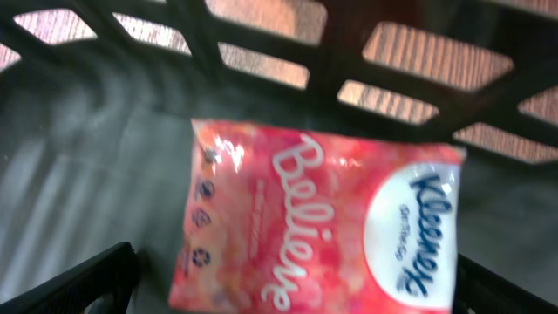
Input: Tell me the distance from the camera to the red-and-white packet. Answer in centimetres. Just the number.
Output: 7.1
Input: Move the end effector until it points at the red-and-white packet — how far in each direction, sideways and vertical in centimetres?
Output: right by 1.2; up by 2.9
